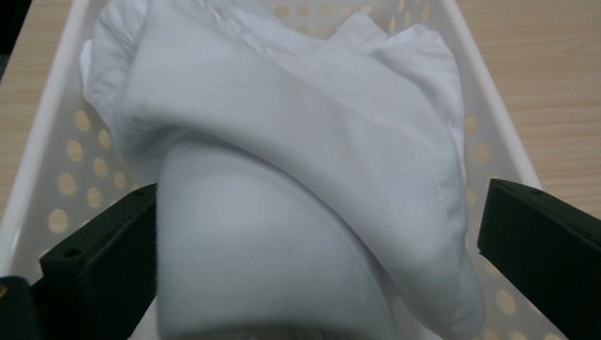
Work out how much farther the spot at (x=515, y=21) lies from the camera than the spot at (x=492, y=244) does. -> 17.0 centimetres.
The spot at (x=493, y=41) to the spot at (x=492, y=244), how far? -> 22.5 centimetres.
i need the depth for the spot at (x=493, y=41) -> 24.2 centimetres.
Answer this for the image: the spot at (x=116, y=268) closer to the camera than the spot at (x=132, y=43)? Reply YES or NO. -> YES.
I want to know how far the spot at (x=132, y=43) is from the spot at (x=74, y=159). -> 5.4 centimetres.
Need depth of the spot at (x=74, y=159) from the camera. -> 11.7 centimetres.
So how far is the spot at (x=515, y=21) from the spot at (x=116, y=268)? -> 32.1 centimetres.
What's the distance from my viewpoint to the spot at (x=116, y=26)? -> 9.5 centimetres.
